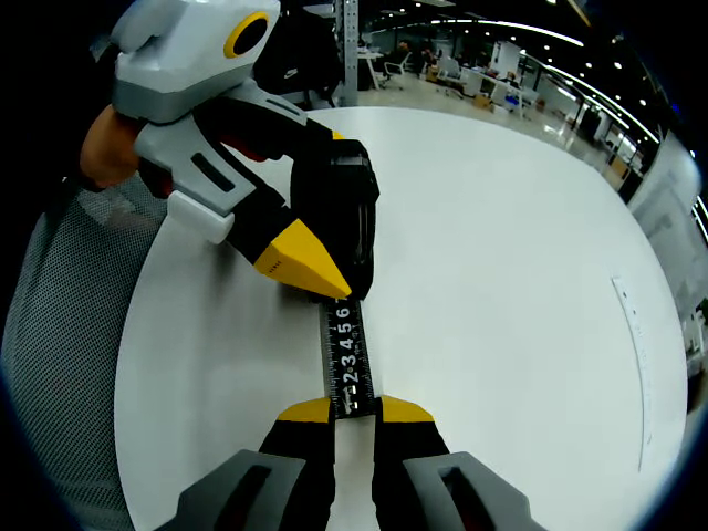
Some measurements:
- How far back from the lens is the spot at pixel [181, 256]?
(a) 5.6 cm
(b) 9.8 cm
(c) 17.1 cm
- c
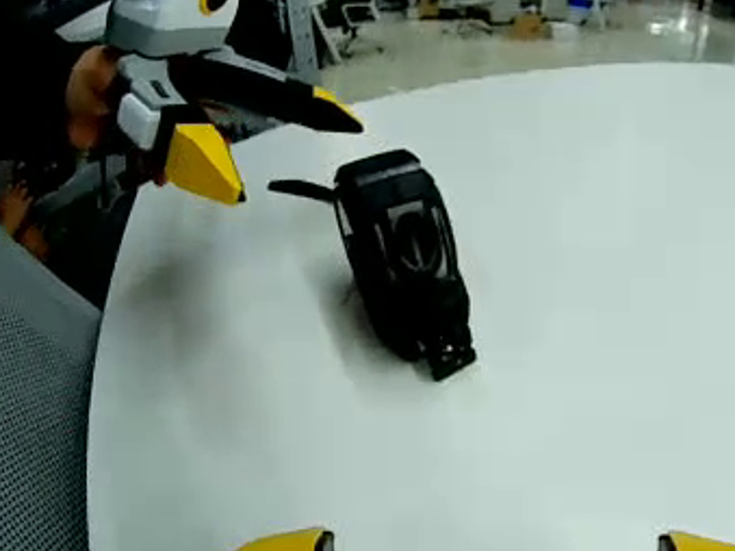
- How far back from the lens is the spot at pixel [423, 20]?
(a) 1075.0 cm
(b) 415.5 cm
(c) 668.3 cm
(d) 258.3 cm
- b
